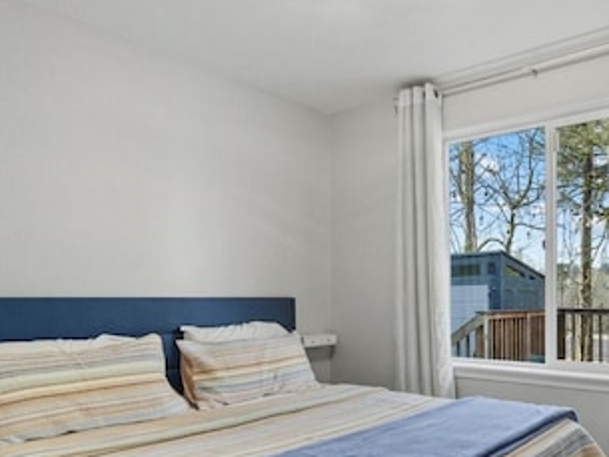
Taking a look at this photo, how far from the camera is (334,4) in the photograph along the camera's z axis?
114 inches

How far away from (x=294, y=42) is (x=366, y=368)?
2221mm

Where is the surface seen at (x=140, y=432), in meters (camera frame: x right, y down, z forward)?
(-0.64, 0.82, 2.35)

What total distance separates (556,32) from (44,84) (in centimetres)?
264

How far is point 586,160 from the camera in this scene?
3.17 meters

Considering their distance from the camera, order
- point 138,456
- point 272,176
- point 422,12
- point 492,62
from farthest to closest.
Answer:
point 272,176, point 492,62, point 422,12, point 138,456

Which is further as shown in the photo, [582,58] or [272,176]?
[272,176]

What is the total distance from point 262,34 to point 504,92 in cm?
148

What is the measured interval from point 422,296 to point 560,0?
6.08 feet

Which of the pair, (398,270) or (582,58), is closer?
(582,58)

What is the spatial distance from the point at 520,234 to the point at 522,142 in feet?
1.94

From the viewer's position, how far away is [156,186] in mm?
3506

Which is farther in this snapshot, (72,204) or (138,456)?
(72,204)

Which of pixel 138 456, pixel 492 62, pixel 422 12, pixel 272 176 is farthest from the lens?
pixel 272 176

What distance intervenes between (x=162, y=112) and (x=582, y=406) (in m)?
2.97

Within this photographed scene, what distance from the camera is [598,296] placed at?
3034 millimetres

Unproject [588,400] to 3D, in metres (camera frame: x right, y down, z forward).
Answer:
(1.61, 0.97, 2.89)

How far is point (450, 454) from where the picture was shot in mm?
1808

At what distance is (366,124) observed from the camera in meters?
4.25

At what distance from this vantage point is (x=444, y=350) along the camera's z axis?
3.48 m

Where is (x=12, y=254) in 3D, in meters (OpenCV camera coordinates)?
(-1.33, 0.14, 2.96)

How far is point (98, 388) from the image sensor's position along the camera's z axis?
8.39ft

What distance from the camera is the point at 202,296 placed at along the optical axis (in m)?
3.62
